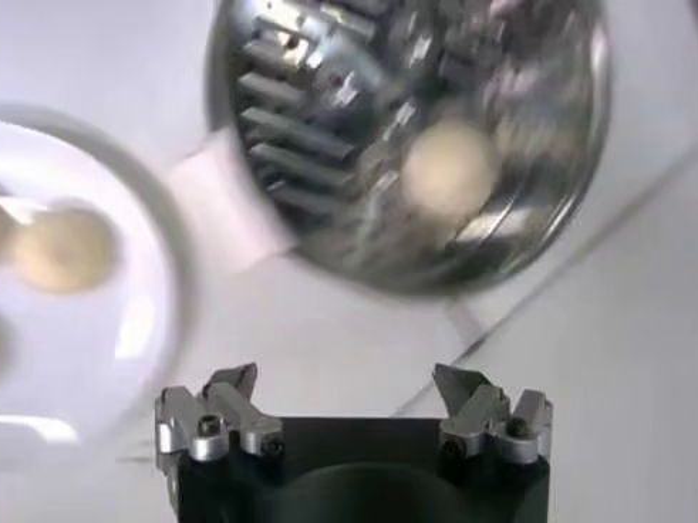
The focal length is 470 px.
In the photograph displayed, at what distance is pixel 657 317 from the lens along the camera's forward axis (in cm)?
67.3

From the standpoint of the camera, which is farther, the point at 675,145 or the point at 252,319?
the point at 675,145

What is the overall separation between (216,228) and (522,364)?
0.42 m

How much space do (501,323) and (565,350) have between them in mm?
104

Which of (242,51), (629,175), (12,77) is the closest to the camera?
(242,51)

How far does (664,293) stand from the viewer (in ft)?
2.20

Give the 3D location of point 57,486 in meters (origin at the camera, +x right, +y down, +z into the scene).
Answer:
(-0.290, 0.224, 0.443)

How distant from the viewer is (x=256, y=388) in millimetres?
505

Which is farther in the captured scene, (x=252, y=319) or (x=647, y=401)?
(x=647, y=401)

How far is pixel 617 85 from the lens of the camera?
0.63 metres

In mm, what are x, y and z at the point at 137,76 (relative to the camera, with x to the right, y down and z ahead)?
(-206, -179, 439)

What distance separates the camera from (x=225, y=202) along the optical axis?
18.72 inches

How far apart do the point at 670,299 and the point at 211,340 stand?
0.63m

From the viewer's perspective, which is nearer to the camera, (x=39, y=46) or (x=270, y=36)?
(x=270, y=36)

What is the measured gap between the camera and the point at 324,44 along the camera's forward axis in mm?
355

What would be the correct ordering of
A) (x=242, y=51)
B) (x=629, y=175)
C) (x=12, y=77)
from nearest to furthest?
(x=242, y=51)
(x=12, y=77)
(x=629, y=175)

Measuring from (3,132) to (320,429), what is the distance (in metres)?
0.43

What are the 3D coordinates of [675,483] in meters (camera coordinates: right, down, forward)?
(0.493, 0.336, 0.724)

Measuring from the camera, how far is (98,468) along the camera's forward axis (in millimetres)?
455

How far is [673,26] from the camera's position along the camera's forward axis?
657 millimetres

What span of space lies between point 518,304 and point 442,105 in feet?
1.03

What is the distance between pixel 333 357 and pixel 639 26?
0.59m

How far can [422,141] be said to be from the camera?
1.264 feet
